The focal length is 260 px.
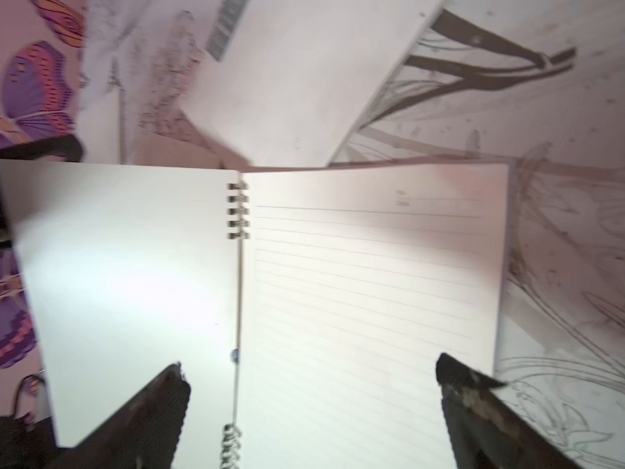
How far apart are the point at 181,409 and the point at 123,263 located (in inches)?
6.62

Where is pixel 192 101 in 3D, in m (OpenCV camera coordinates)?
(-0.122, -0.126, 0.265)

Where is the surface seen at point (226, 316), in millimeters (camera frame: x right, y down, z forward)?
(-77, 68, 235)

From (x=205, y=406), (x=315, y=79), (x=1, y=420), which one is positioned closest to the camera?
(x=315, y=79)

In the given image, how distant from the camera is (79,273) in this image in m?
0.217

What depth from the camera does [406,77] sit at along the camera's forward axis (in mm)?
159

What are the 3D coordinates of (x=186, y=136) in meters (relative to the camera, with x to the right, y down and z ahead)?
(-0.137, -0.100, 0.284)

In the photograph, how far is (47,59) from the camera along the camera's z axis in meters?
0.473

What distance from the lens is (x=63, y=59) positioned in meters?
0.487

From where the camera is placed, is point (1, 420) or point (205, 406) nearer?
point (205, 406)

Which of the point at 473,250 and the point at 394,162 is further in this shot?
the point at 394,162

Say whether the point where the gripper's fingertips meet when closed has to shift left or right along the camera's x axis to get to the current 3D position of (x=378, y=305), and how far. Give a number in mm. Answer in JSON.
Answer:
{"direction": "right", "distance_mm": 42}

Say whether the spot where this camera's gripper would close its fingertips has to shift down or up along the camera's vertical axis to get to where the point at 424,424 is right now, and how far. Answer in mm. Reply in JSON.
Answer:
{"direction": "down", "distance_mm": 54}

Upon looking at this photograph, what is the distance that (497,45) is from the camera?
0.134 m

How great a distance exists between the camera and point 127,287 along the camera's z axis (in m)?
0.221

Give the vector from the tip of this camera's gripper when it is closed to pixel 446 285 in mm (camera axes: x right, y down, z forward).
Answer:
(75, -23, 52)

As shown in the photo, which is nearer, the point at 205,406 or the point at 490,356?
the point at 490,356

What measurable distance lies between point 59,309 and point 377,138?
0.290 metres

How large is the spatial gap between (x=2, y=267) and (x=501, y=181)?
0.788 meters

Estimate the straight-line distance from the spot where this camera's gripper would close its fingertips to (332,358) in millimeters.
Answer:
99

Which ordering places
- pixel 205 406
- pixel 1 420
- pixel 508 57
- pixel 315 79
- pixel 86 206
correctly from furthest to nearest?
1. pixel 1 420
2. pixel 205 406
3. pixel 86 206
4. pixel 315 79
5. pixel 508 57

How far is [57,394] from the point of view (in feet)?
0.804

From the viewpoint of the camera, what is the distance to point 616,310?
0.113m

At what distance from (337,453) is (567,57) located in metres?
0.249

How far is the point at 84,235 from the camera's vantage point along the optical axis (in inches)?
8.33

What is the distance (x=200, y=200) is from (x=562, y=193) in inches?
8.97
